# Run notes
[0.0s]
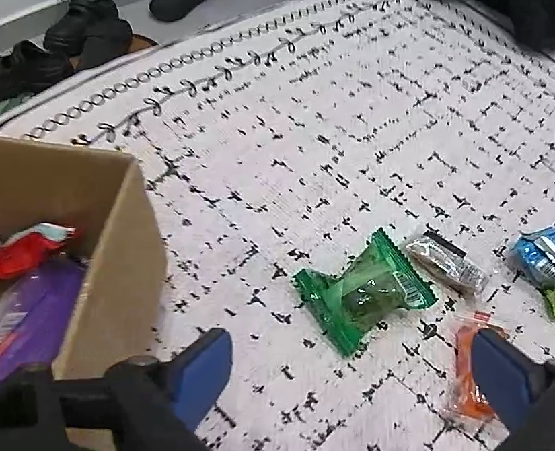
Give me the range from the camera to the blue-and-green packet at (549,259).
around 11.0 inches

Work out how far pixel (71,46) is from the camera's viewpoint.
around 42.5 inches

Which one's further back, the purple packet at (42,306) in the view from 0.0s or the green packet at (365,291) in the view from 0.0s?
the green packet

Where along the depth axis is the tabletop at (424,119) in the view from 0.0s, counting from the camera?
around 15.2 inches

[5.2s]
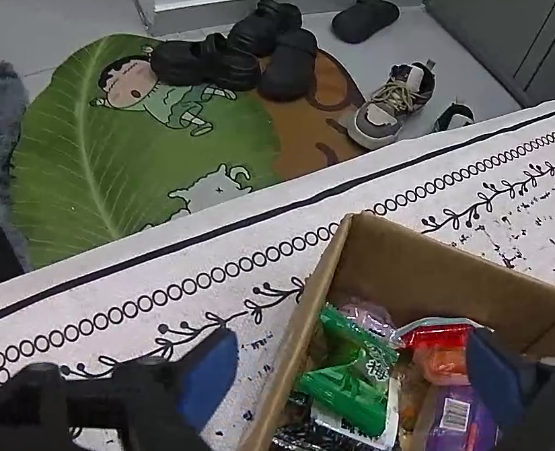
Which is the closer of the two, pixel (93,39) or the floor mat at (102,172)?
the floor mat at (102,172)

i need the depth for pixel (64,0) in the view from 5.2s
around 50.2 inches

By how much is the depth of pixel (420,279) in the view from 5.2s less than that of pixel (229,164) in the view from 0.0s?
2.1 inches

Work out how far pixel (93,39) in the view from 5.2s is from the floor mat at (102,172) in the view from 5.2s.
around 18.6 inches

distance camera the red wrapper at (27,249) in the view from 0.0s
around 9.2 inches

